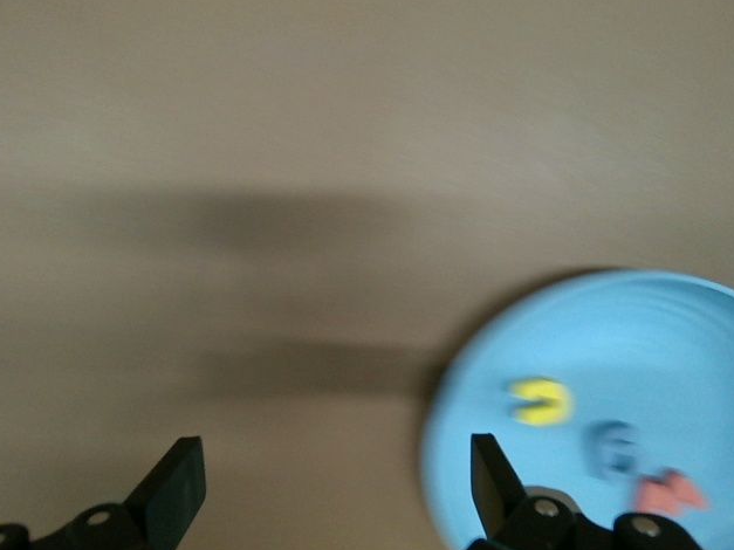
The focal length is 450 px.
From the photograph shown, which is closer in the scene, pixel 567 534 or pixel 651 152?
pixel 567 534

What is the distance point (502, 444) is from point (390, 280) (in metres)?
0.11

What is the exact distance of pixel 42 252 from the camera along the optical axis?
25.3cm

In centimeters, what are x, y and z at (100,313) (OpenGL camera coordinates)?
(-15.2, -2.2, -25.7)

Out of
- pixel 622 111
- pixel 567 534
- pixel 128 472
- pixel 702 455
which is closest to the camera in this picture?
pixel 567 534

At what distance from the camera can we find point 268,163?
0.24m

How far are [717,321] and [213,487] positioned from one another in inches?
11.58

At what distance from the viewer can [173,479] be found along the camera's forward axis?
0.410 ft

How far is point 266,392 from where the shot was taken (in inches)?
10.23

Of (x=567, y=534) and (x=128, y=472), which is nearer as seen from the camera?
(x=567, y=534)

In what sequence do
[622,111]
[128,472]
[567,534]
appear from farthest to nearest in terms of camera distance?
[128,472], [622,111], [567,534]

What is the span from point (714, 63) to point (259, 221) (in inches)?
9.36

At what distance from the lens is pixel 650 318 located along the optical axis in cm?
23.4

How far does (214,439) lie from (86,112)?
0.638 feet

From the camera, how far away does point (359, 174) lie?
0.771ft

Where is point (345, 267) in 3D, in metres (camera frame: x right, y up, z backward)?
(-0.011, 0.004, -0.244)

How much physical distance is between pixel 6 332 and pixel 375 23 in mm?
270

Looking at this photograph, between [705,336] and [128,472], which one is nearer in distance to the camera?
[705,336]

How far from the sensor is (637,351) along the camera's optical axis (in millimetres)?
239

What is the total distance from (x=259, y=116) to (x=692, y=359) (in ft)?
0.86

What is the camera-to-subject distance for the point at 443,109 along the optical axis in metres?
0.23

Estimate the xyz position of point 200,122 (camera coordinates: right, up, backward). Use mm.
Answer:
(-87, 80, -235)

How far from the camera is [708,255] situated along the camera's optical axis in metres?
0.23
